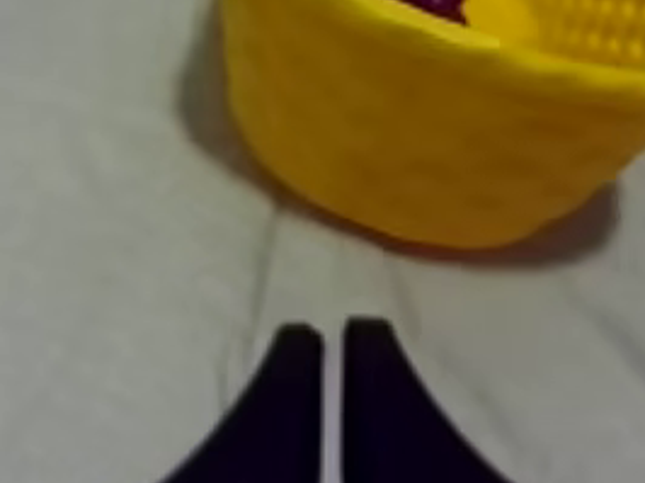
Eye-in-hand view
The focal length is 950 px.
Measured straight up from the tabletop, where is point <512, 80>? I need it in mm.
It's 99 millimeters up.

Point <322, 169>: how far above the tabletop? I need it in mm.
Its height is 28 millimeters.

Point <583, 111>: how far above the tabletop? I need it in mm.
Its height is 92 millimeters.

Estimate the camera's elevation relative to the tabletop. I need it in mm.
It's 264 millimeters up.

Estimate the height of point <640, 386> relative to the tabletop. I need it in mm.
It's 0 millimeters up.

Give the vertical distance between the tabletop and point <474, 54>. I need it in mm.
Its height is 104 millimeters.

